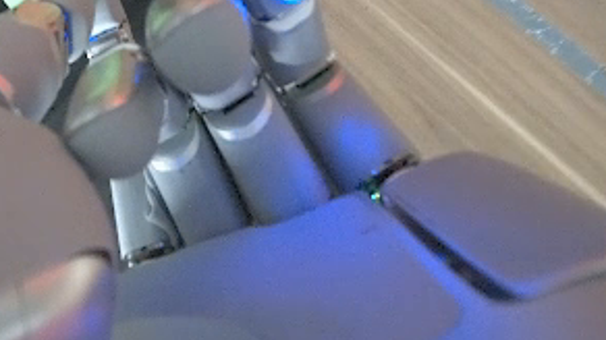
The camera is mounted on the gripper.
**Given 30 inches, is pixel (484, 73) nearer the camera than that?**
Yes

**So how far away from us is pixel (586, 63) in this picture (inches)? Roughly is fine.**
14 inches

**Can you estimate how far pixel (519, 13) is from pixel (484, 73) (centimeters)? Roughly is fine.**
7 centimeters

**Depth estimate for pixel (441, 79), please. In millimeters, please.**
467 millimeters

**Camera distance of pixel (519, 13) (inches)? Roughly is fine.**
14 inches

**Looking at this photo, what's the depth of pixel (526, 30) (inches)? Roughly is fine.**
14 inches

